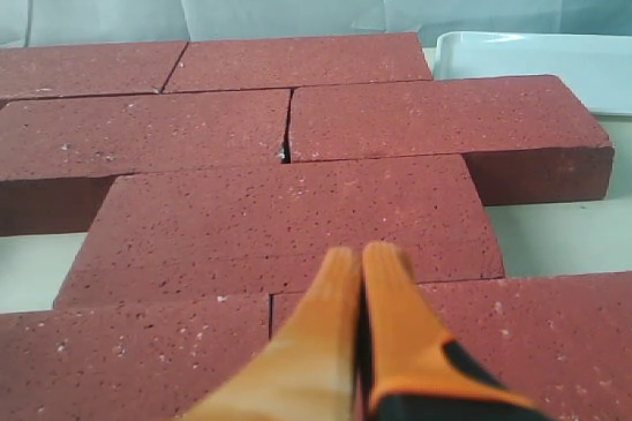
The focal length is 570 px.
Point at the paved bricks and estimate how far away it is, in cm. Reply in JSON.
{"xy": [288, 219], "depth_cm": 34.3}
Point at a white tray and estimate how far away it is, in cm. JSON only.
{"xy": [578, 68], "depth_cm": 63.9}
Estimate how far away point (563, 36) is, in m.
0.690
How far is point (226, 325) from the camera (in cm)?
27.5
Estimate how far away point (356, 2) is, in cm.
71.2
